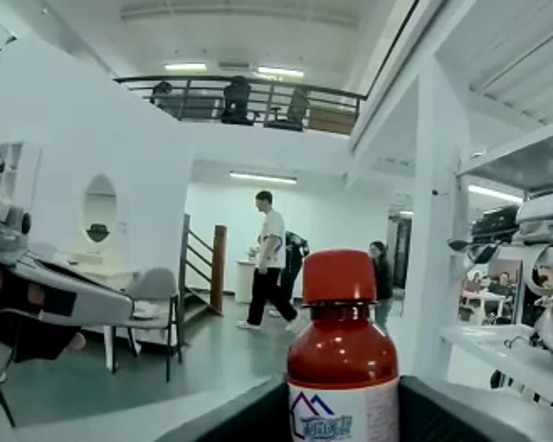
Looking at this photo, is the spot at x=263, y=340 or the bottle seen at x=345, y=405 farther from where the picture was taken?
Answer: spot at x=263, y=340
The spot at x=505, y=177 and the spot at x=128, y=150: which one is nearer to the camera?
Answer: spot at x=505, y=177
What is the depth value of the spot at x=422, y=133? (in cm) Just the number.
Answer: 133
